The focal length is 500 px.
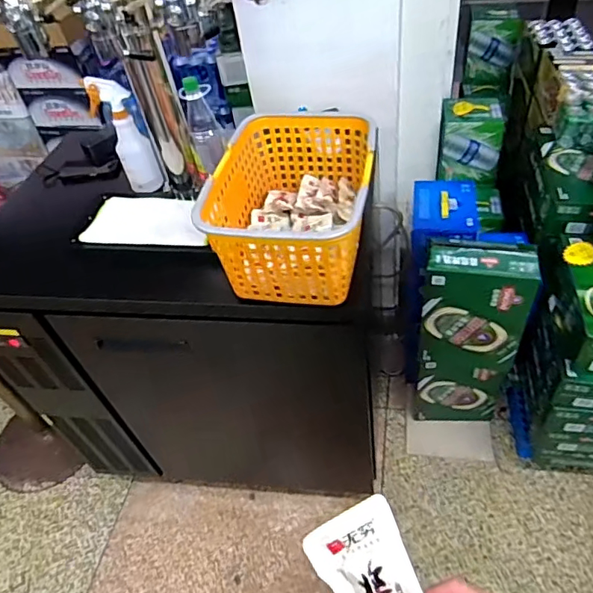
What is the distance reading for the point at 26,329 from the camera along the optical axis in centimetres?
115.5

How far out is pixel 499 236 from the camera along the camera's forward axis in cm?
150.2

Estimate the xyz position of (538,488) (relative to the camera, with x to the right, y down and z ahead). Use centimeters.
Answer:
(76.3, 59.2, 160.3)

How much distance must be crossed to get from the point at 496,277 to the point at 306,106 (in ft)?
2.19

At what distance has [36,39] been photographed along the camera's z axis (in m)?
0.79

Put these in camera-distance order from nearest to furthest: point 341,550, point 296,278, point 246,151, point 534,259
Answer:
point 341,550
point 296,278
point 246,151
point 534,259

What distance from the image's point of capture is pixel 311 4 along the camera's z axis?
112.7 centimetres

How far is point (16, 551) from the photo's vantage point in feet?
5.58

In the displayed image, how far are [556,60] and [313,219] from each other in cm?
115.0

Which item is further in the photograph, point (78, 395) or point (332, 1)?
point (78, 395)

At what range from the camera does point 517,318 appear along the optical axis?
4.168ft

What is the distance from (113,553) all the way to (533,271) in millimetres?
1472

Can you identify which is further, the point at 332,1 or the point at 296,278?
the point at 332,1

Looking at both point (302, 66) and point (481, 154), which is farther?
point (481, 154)

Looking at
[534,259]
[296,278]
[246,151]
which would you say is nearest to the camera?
[296,278]

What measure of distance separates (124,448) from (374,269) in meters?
0.94

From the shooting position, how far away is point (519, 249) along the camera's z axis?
3.835ft

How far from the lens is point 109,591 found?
1588mm

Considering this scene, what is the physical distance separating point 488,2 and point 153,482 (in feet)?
7.34

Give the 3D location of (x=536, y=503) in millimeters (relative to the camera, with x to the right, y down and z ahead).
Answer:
(744, 628, 1578)

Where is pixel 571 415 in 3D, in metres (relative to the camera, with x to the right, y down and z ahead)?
(0.733, 0.310, 1.324)

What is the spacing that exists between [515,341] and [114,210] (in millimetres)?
1059

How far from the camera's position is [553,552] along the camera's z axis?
1.50 m
